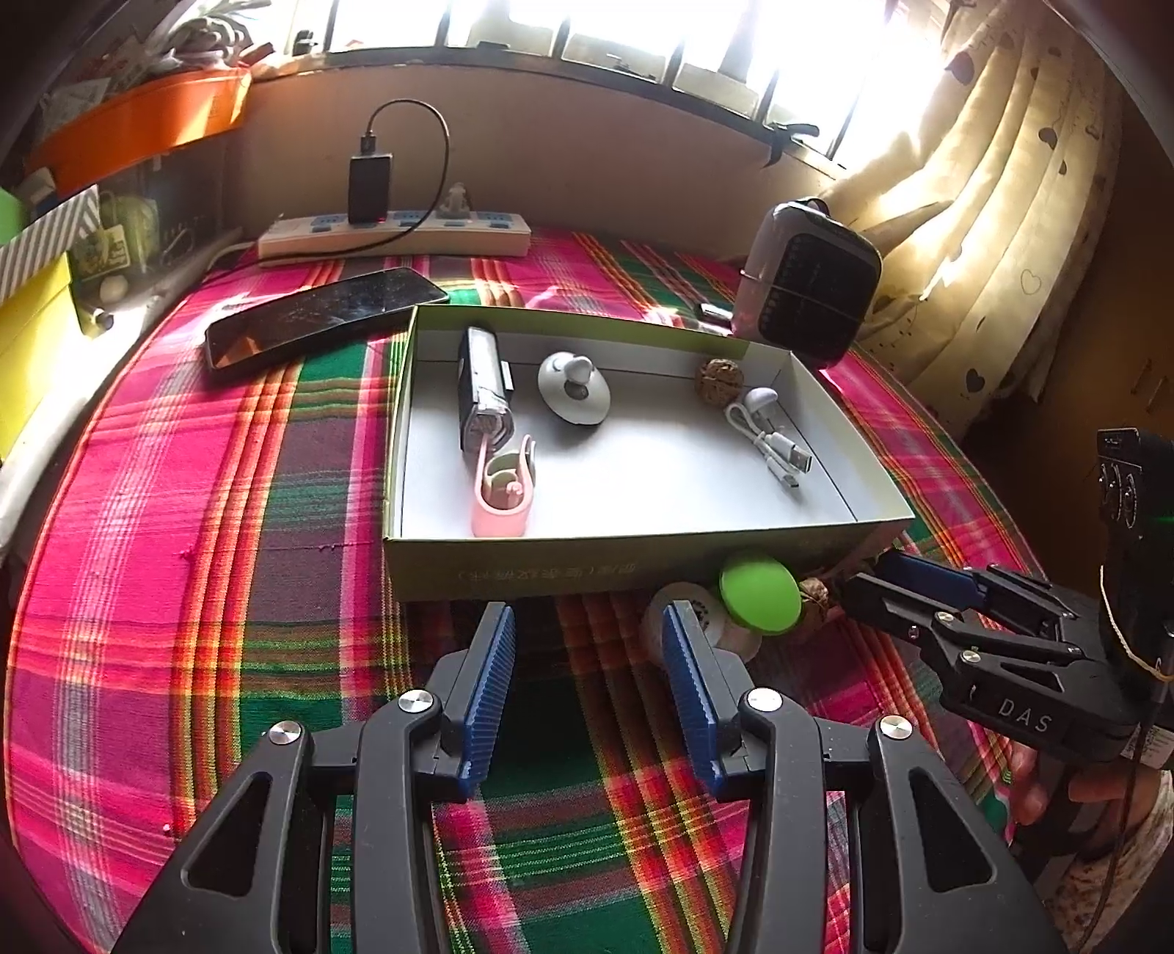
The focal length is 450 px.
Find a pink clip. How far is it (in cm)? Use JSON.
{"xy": [503, 492], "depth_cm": 16.3}
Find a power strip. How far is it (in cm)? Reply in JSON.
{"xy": [486, 233], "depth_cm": 34.2}
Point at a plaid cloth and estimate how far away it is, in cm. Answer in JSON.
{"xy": [210, 591], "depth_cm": 11.9}
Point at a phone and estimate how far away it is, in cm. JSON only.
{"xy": [283, 329], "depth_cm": 20.7}
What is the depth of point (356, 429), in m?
0.186
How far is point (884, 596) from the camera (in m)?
0.145
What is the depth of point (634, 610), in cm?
16.0
